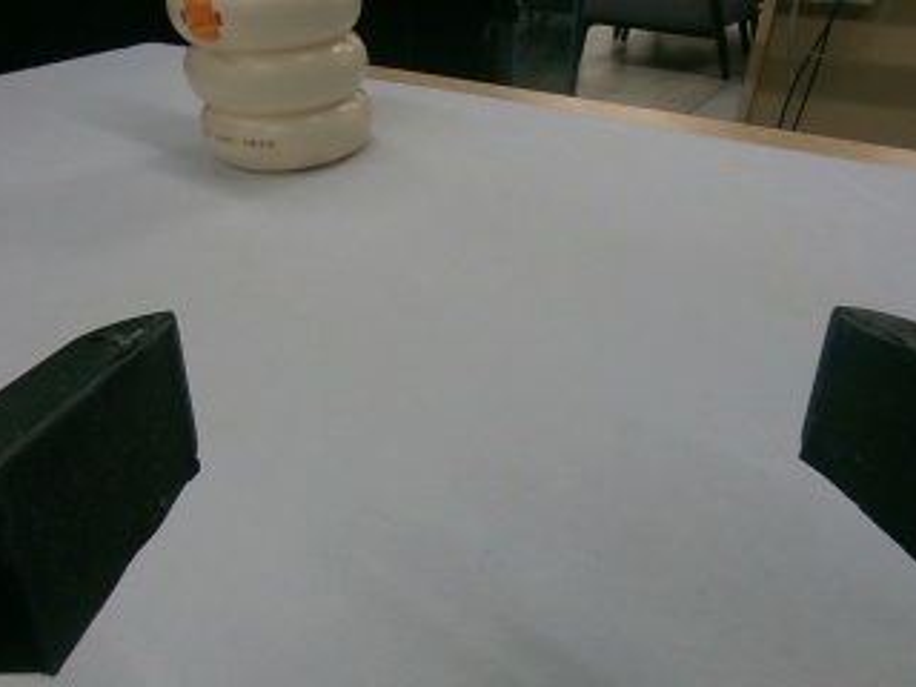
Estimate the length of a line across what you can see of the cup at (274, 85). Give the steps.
True span: about 9.2 cm
Endpoints: (193, 85), (362, 85)
Apparent span = 362 - 193 = 169 px
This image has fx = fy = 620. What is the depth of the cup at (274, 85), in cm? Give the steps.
Depth = focal length * true span / apparent span = 620 * 9.2 / 169 = 33.8 cm
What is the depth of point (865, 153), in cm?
41.7
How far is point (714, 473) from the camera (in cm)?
17.6
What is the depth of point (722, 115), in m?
2.611
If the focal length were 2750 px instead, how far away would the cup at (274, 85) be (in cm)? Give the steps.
Depth = focal length * true span / apparent span = 2750 * 9.2 / 169 = 149.7 cm
